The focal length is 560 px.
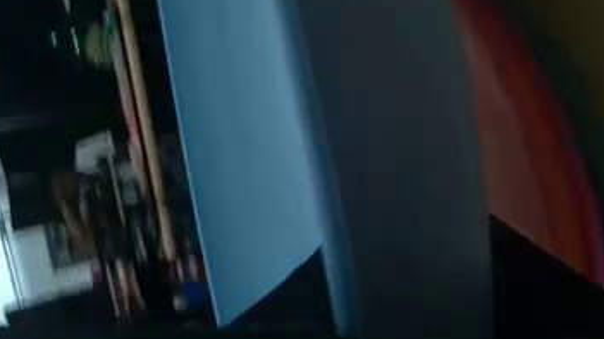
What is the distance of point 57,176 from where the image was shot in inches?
89.30

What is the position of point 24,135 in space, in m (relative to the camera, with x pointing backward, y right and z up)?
(-2.238, -1.034, 0.136)

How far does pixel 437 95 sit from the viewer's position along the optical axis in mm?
64

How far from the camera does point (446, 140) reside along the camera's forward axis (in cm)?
6.3

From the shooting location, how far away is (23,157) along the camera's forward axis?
2.243m

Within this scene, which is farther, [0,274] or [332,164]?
[0,274]

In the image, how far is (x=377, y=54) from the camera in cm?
6.2

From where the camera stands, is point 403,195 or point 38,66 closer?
point 403,195

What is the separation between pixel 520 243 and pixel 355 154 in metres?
0.035

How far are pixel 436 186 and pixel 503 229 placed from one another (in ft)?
0.095

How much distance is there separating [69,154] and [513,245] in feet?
7.784

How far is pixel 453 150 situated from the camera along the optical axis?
0.063 m

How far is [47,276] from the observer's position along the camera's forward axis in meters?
2.265

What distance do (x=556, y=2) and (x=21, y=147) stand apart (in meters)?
2.345

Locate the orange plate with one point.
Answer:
[532, 141]

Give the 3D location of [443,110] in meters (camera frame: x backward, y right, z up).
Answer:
(-0.063, 0.017, 0.007)

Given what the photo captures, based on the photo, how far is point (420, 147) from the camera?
0.063 meters
